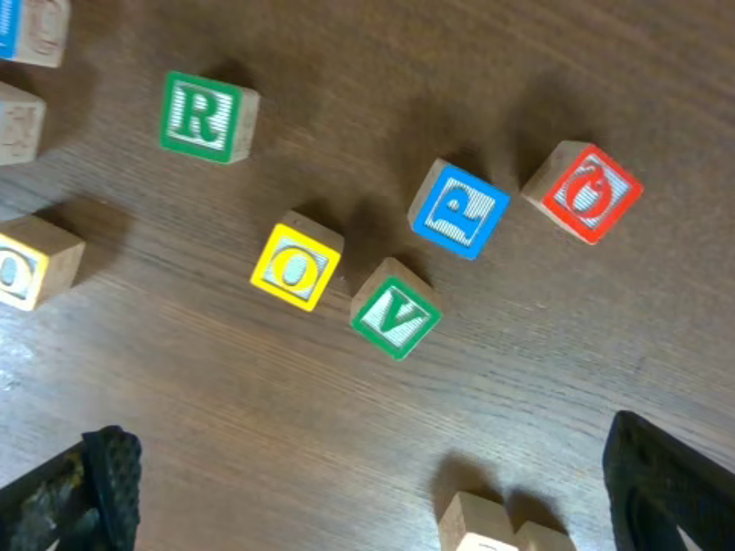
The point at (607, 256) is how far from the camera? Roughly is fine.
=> 24 cm
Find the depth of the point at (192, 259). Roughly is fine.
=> 24 cm
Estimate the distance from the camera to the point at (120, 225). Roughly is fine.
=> 24 cm
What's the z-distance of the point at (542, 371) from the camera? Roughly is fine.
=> 26 cm
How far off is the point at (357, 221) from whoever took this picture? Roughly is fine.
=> 24 cm
